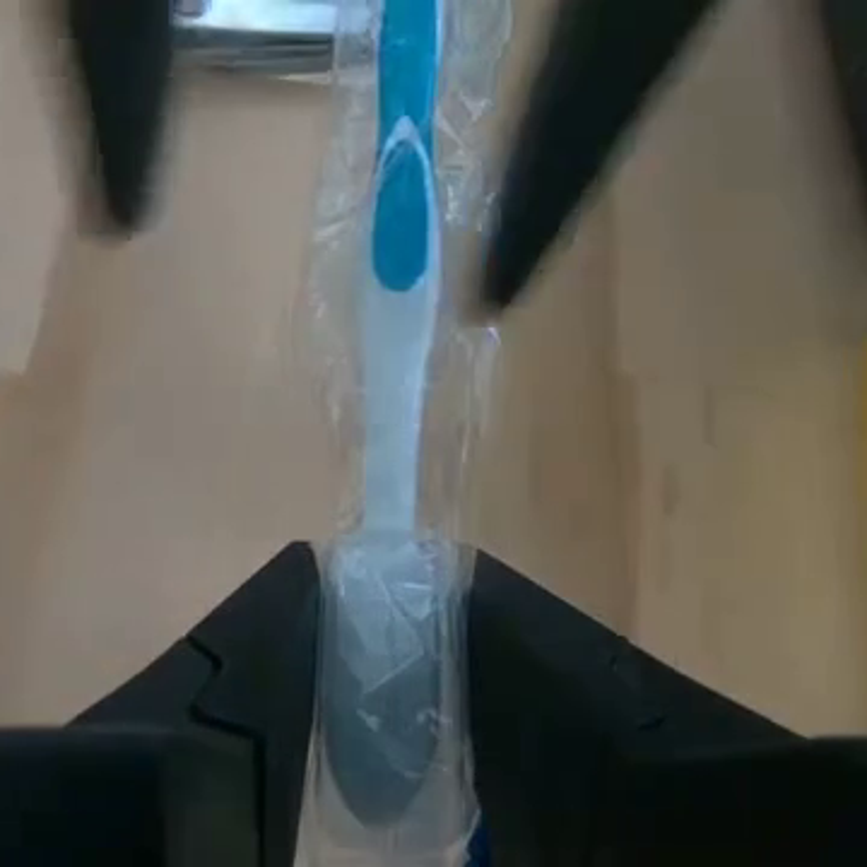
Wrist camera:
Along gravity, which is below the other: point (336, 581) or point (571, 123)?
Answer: Point (336, 581).
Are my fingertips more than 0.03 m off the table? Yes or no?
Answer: Yes.
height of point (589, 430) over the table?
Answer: About 0.000 m.
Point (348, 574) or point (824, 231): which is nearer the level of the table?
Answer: Point (824, 231).
